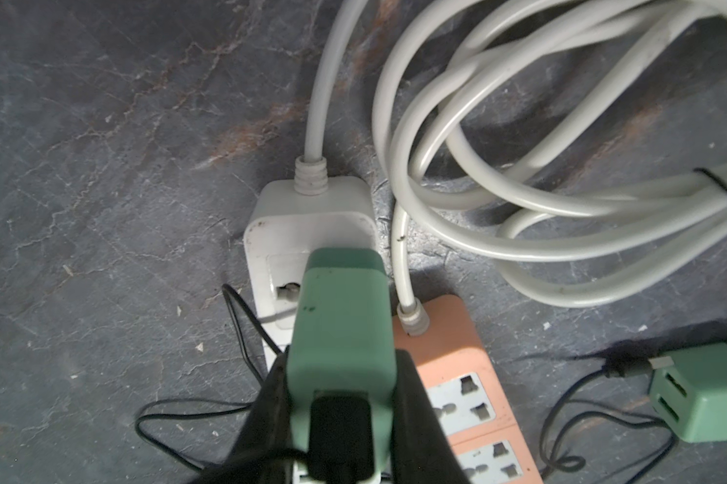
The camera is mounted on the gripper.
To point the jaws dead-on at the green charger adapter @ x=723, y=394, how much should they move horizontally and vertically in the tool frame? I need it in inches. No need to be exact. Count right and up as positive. (7, -3)
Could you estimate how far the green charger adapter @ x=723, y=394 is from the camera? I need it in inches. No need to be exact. 6
